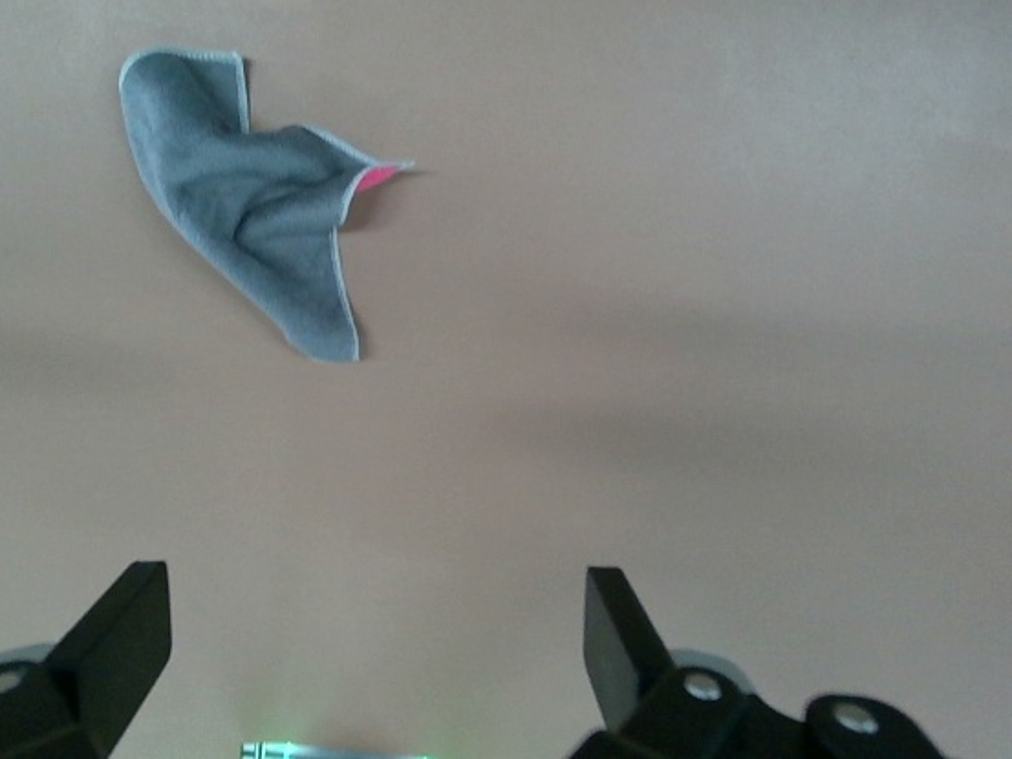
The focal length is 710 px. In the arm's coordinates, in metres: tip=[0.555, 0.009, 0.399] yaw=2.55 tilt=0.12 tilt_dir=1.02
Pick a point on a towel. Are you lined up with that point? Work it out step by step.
Towel: at (257, 200)
Where the gripper would land: (409, 277)
Offset right in the image ≈ -0.111 m
Offset up in the image ≈ 0.063 m
Image right, in the arm's axes = (cos(yaw), sin(yaw)) = (cos(2.55), sin(2.55)) = (-0.830, 0.558)
Image up, in the arm's axes = (-sin(yaw), cos(yaw)) = (-0.558, -0.830)
Move = offset right × image right + offset up × image up = -0.111 × (-0.830, 0.558) + 0.063 × (-0.558, -0.830) = (0.057, -0.114) m
Goal = tip + move = (0.555, 0.009) + (0.057, -0.114) = (0.612, -0.105) m
Distance to move = √(0.057² + (-0.114)²) = 0.127 m
Lined up (within 0.02 m)? 0.127 ≥ 0.02, so no
